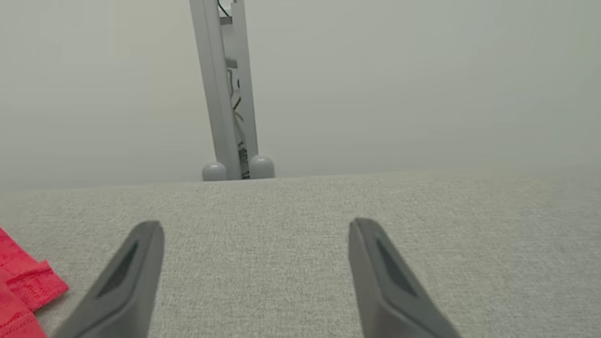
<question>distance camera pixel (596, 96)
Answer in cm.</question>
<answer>68.7 centimeters</answer>
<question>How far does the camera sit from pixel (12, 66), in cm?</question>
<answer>63.0 centimeters</answer>
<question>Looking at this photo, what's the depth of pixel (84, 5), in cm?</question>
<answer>59.8 centimeters</answer>
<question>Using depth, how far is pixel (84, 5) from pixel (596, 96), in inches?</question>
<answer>28.1 inches</answer>
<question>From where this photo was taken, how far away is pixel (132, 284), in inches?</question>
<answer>3.2 inches</answer>
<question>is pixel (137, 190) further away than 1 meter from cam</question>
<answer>no</answer>
